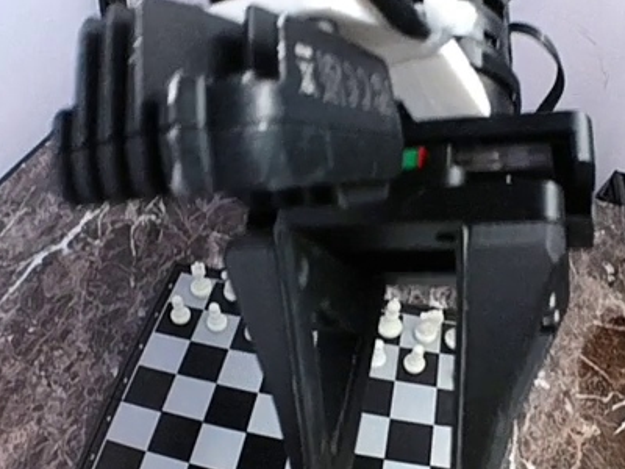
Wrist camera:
For this photo, is the spot at column 432, row 133 or the spot at column 11, row 264 closer to the camera?
the spot at column 432, row 133
Using depth, how far is the spot at column 519, row 361 from the spot at column 285, row 379?
59 mm
How far does the spot at column 219, row 424 sit from the spot at column 513, row 352?
285 mm
How far from the spot at column 11, row 264 is the spot at column 432, row 133?
479 mm
For my depth test, please say which of the spot at column 219, row 424 and the spot at column 453, row 219 is the farther object.
the spot at column 219, row 424
